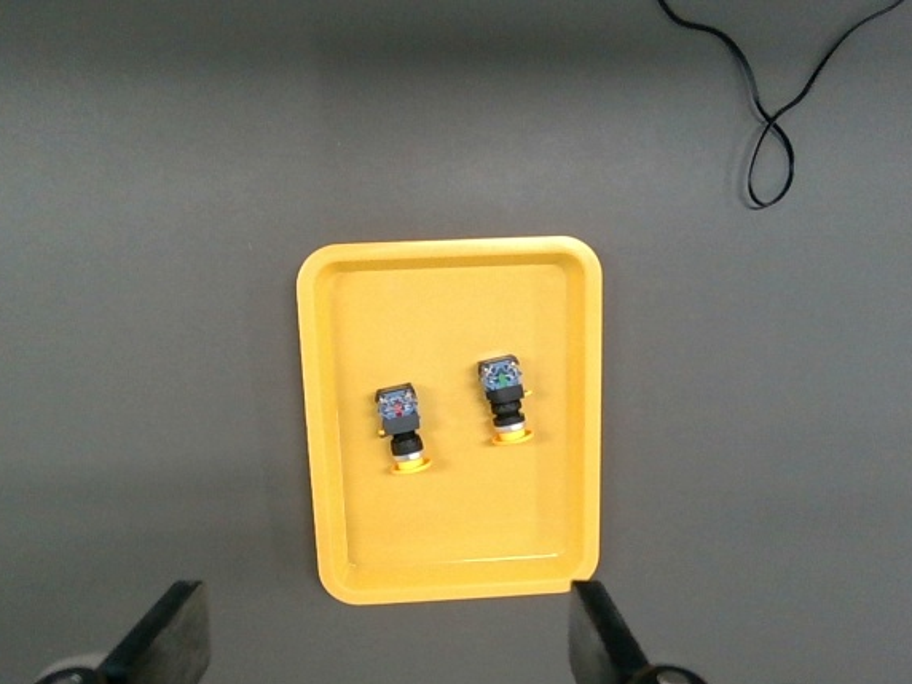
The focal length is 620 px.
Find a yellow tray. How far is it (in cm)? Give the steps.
Pixel: (499, 518)
Edge pixels: (447, 242), (461, 597)
Apparent size = √((461 - 447)² + (597 - 242)²) = 355 px
Real size ≈ 32.9 cm
Depth = focal length × real size / apparent size = 620 × 32.9 / 355 = 57.5 cm
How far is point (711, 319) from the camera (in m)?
0.574
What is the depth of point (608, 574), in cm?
61.6
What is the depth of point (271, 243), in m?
0.549
